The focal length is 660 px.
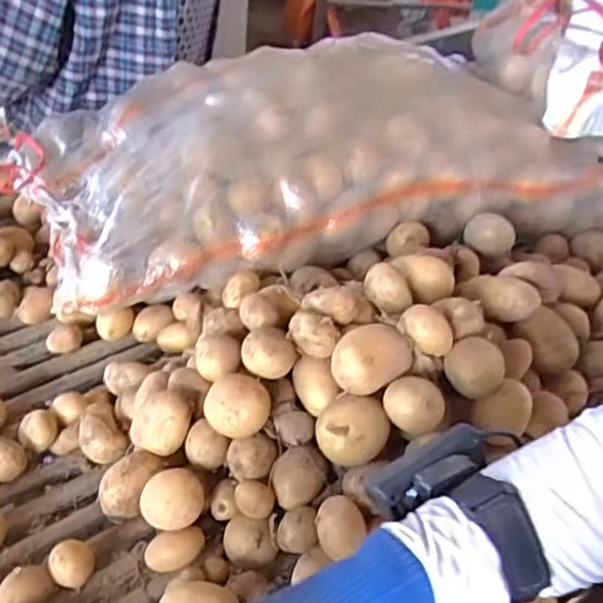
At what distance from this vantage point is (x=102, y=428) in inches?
21.68

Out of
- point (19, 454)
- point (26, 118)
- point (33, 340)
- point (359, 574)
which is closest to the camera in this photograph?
point (359, 574)

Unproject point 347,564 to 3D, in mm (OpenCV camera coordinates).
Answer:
(23, 135, 318)

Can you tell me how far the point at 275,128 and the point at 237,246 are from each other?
137mm

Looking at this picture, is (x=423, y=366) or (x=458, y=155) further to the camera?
(x=458, y=155)

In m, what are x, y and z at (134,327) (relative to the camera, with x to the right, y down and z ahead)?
(-0.179, 0.032, 0.693)

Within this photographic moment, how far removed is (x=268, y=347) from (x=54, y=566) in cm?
23.4

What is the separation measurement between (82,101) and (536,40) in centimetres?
56.4

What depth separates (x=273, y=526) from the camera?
489mm

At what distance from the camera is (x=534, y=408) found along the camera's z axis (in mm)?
548

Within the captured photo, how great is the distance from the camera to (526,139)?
80.7 cm

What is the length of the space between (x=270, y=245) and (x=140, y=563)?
0.34 m

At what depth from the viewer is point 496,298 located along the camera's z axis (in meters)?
0.60

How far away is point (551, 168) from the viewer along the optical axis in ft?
2.67

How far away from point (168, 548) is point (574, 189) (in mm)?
628

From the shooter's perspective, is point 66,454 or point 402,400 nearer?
point 402,400

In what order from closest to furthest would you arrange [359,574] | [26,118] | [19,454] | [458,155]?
[359,574]
[19,454]
[458,155]
[26,118]

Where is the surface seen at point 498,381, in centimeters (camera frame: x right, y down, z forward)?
(14.8, 6.6, 51.3)

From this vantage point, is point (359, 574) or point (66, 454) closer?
point (359, 574)

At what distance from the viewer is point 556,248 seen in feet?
2.72

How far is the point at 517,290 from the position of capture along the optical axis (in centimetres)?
60.3

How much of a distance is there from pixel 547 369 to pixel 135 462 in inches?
14.26

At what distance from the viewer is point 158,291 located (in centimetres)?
66.9
